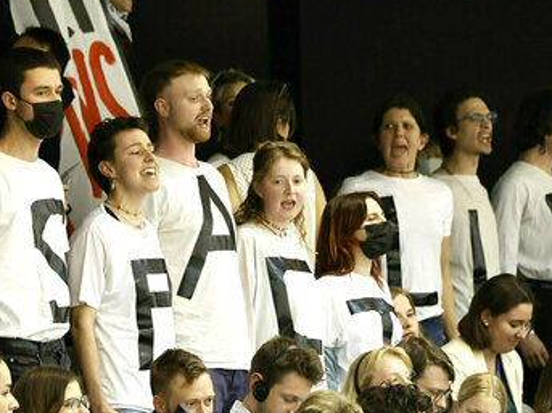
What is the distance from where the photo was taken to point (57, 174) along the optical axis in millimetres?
13416

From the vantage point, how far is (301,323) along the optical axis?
1409 cm

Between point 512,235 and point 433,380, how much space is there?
3.90 metres

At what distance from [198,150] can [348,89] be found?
79 cm

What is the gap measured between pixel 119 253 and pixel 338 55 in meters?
6.52

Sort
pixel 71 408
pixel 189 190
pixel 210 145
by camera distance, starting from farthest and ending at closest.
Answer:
pixel 210 145
pixel 189 190
pixel 71 408

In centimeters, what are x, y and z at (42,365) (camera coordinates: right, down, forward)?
(-66, 45, 1239)

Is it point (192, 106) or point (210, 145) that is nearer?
point (192, 106)

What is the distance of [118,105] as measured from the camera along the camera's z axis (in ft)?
50.5

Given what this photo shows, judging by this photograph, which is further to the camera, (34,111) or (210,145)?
(210,145)

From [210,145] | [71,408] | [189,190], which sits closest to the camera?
[71,408]

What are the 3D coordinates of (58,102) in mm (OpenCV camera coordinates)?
(-661, -318, 13301)

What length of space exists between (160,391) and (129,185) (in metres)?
1.24

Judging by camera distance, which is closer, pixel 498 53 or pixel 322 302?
pixel 322 302

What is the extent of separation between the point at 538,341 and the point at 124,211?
3568 millimetres

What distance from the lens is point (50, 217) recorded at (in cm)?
1313

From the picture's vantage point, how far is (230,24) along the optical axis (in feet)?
69.4

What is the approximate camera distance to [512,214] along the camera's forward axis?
690 inches

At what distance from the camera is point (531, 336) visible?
16.7 metres

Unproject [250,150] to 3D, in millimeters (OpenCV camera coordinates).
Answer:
(-89, -194, 15088)

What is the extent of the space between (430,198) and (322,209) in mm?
1045

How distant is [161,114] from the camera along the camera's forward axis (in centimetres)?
1424

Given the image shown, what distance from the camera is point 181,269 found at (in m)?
13.9
